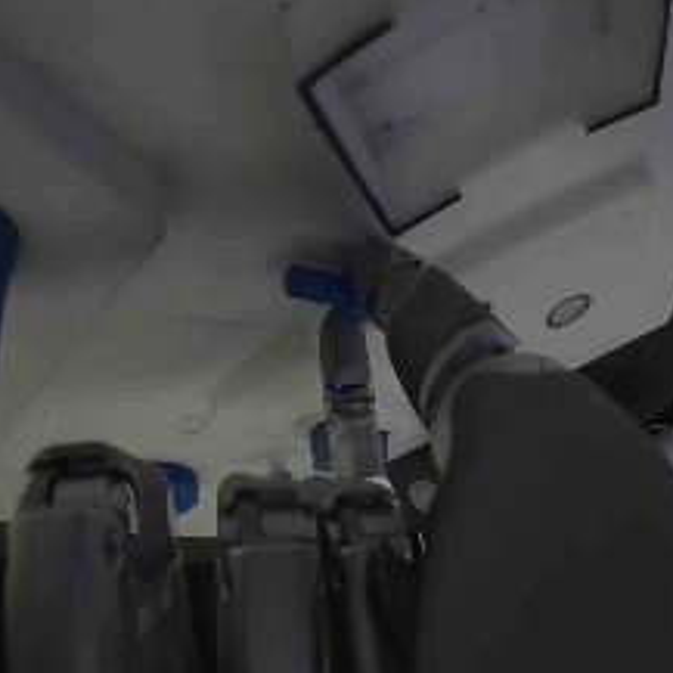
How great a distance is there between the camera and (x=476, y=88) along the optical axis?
89 mm

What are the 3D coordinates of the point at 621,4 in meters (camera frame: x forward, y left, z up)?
(0.066, -0.055, 0.060)

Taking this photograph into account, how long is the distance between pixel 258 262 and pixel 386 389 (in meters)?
0.098

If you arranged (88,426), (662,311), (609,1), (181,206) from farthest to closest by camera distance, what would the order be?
(662,311), (88,426), (181,206), (609,1)

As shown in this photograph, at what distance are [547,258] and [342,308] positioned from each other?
73 millimetres

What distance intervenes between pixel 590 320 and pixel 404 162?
5.76 inches

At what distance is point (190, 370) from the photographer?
150mm

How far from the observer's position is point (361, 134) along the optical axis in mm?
96

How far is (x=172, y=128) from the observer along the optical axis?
8.4 centimetres

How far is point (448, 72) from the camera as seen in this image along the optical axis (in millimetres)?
87

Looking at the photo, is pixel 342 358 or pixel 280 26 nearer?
pixel 280 26

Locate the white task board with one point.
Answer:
(69, 35)

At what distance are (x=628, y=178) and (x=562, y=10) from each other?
6.1 centimetres

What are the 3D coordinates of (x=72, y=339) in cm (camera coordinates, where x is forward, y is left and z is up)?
(10.2, 7.0, 0.2)

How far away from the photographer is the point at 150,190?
3.42 inches

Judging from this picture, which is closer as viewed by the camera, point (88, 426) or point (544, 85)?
point (544, 85)

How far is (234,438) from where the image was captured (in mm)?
201

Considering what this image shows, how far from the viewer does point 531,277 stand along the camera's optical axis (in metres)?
0.142
